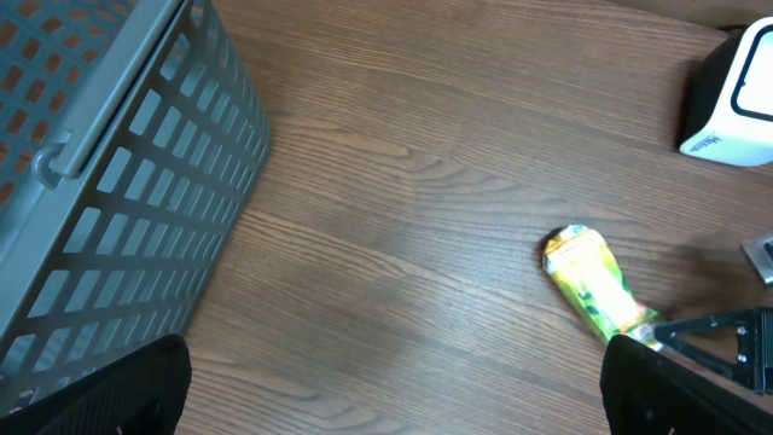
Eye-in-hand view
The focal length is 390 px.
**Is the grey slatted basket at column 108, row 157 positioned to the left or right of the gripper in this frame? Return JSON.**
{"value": "left"}

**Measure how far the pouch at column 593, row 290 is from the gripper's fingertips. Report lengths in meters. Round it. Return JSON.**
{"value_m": 0.35}

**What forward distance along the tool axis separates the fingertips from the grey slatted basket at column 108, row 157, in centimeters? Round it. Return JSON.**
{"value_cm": 12}

